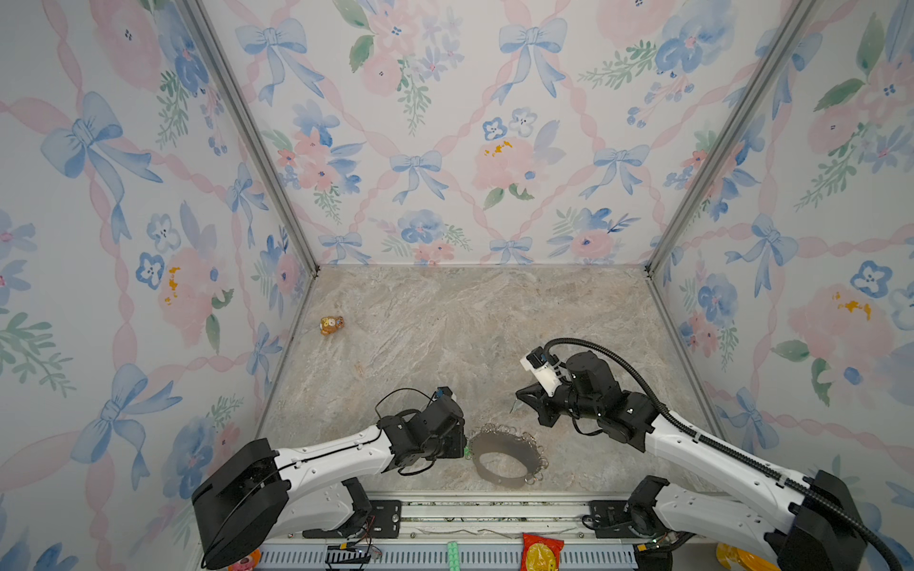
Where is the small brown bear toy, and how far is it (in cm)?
(328, 325), 103.6 cm
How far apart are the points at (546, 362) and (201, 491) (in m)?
0.56
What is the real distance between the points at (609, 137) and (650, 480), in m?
0.82
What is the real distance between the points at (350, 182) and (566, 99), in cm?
61.3
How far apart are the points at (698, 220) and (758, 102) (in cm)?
31.4
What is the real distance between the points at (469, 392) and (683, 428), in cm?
52.3
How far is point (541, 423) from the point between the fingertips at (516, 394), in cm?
9.7
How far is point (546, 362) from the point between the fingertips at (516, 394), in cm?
13.9
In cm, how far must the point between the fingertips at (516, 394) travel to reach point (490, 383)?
18.5
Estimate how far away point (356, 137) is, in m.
0.92
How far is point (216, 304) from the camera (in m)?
0.78
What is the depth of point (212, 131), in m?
0.78
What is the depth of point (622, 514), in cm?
76.0
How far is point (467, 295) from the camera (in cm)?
115.6
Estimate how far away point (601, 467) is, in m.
0.83
